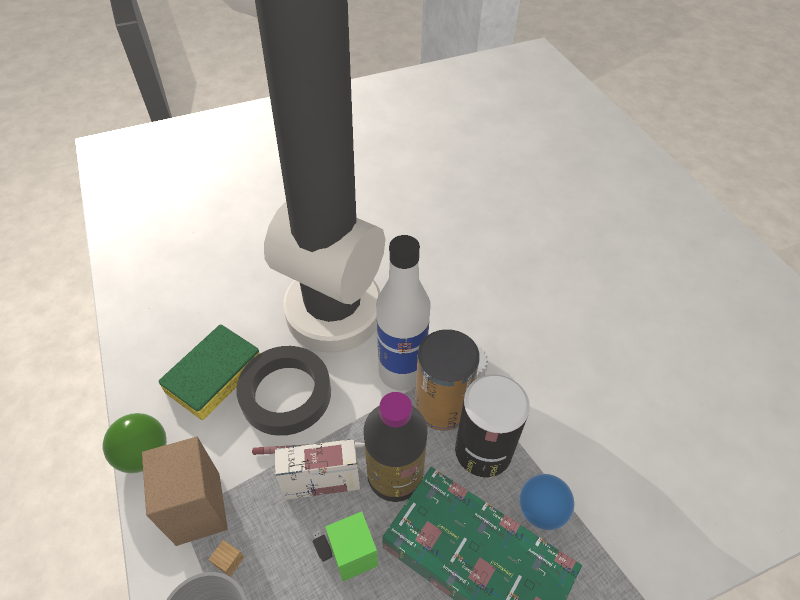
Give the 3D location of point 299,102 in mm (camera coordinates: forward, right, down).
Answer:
(525, -88, -174)

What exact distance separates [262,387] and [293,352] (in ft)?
0.19

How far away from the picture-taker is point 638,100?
7.788ft

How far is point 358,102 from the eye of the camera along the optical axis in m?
1.13

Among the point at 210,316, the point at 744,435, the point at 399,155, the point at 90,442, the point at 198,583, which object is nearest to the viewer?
the point at 198,583

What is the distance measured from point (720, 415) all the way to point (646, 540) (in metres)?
0.20

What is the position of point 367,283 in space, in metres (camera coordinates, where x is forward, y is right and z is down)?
(0.734, -0.040, -0.020)

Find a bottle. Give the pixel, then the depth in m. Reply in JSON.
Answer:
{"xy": [401, 316], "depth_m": 0.633}

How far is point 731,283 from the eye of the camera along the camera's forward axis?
2.823 feet

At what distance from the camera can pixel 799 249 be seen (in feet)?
6.17

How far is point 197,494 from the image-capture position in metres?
0.56

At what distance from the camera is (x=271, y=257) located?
0.70 meters

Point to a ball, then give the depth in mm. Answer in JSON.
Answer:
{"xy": [546, 502], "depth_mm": 605}

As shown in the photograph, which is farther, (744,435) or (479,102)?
(479,102)

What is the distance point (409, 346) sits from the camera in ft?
2.20

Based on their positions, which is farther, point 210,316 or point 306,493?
point 210,316

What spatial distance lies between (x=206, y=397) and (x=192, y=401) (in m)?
0.02

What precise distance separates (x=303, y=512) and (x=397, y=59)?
7.468ft

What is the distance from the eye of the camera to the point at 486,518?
2.001ft
